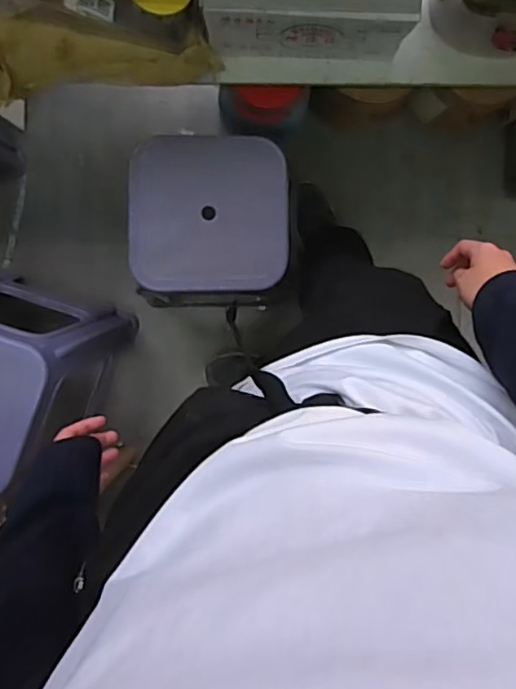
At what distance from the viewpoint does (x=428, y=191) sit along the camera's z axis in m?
1.425

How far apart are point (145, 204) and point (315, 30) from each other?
1.359ft

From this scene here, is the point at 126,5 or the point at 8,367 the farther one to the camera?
the point at 8,367

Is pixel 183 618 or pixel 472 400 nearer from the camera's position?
pixel 183 618

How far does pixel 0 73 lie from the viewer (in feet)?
3.250

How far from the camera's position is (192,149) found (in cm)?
99.8

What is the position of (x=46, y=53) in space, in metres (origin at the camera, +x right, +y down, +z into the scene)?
(-0.367, -0.509, 1.003)

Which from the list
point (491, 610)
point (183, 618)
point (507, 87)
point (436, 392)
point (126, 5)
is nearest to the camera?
point (491, 610)

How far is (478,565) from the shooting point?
239 millimetres

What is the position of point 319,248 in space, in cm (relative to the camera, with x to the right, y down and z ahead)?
(14.0, -21.7, 129.4)

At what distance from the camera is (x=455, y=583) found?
0.235 m

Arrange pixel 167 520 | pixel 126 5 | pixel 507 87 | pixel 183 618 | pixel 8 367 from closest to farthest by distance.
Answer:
1. pixel 183 618
2. pixel 167 520
3. pixel 126 5
4. pixel 8 367
5. pixel 507 87

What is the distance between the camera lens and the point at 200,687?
0.245 metres

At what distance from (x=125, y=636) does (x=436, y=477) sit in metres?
0.173

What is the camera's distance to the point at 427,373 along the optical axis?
52.2 cm

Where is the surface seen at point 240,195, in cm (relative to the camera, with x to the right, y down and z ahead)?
(-2.9, -26.1, 100.6)

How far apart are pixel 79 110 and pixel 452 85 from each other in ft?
2.803

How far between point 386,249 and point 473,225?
22.6 centimetres

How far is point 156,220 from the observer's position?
1.000m

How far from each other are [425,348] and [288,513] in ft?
0.914

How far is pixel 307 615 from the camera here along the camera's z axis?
25.0 centimetres

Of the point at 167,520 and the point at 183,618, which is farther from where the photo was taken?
the point at 167,520

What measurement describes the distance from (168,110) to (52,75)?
430 mm
